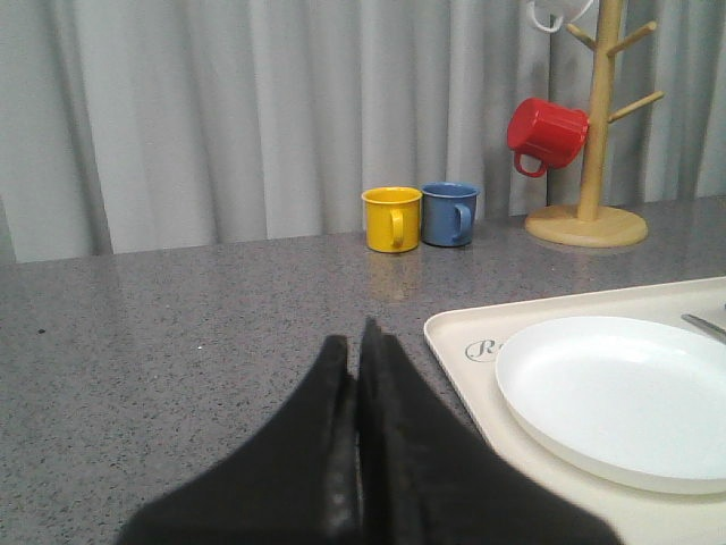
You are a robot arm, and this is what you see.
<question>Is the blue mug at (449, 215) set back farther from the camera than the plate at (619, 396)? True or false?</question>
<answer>True</answer>
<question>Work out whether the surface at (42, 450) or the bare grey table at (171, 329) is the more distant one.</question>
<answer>The bare grey table at (171, 329)</answer>
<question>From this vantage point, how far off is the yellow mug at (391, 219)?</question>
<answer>0.667 meters</answer>
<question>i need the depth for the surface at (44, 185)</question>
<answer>0.688 meters</answer>
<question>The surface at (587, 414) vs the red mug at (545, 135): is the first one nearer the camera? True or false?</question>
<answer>True</answer>
